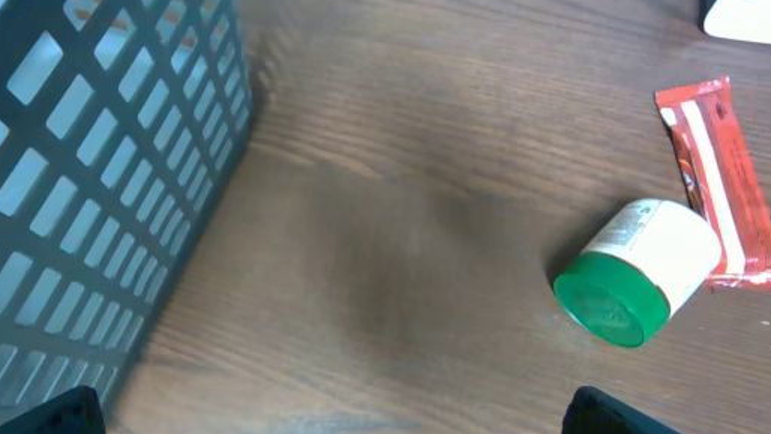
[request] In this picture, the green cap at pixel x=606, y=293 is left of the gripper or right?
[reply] right
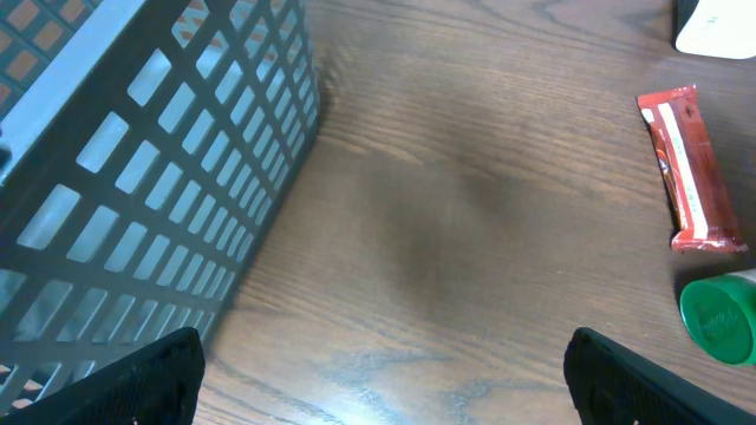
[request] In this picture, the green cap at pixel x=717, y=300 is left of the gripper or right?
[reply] right
